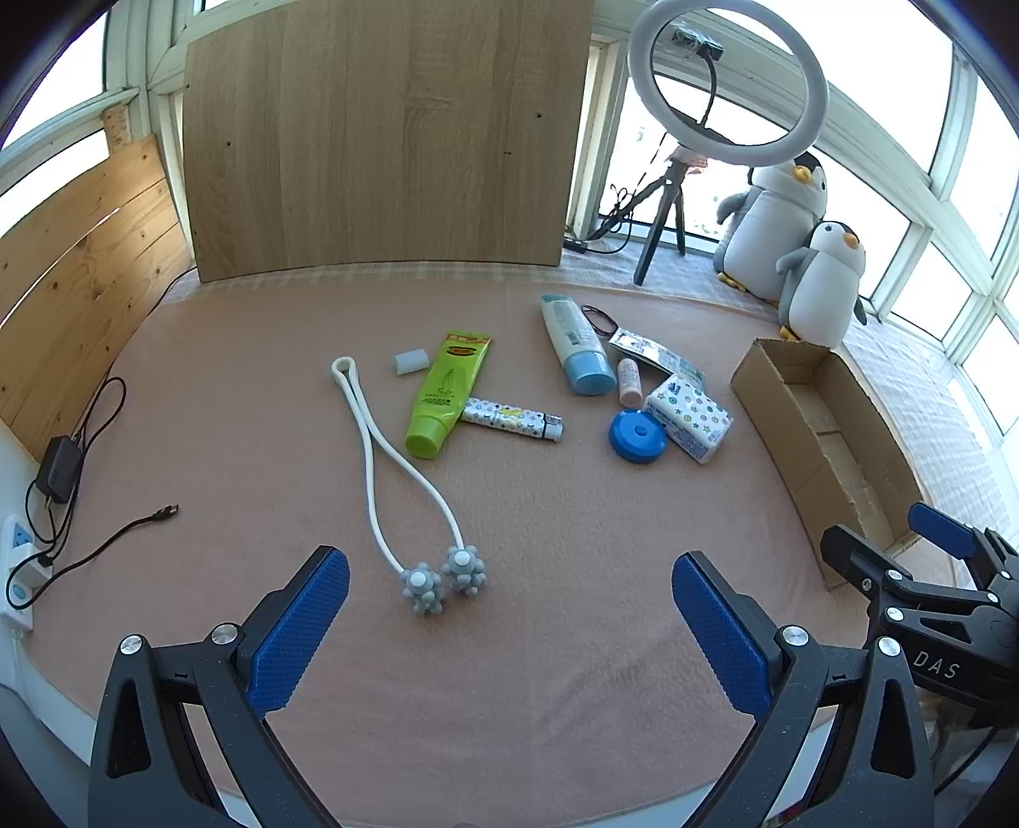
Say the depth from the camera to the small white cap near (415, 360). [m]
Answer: 0.343
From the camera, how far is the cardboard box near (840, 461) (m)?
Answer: 0.335
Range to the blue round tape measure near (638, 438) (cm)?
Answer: 31.0
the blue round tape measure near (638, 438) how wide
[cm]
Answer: 4.8
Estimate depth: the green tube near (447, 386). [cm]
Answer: 32.6
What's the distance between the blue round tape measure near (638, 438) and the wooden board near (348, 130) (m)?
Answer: 0.482
